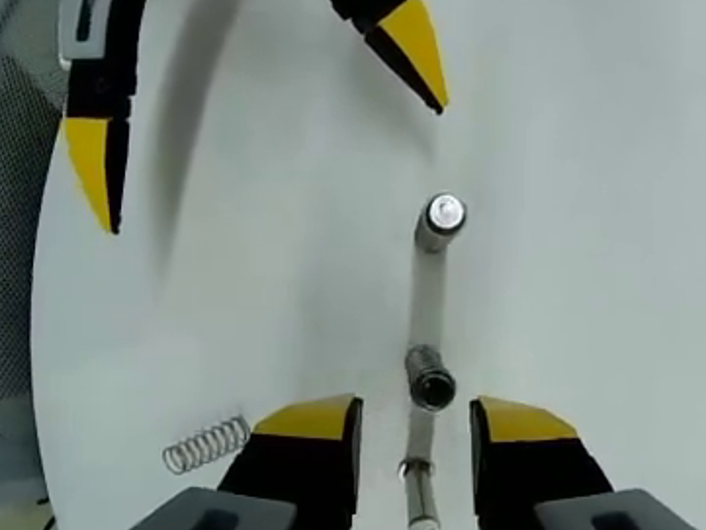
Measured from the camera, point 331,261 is 19.6 centimeters away.
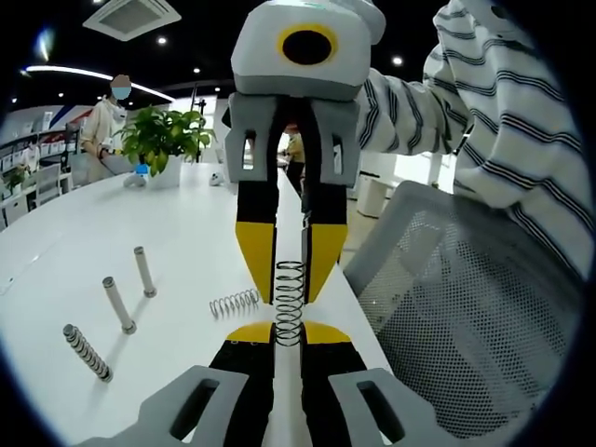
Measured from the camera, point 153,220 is 35.5 centimeters away.
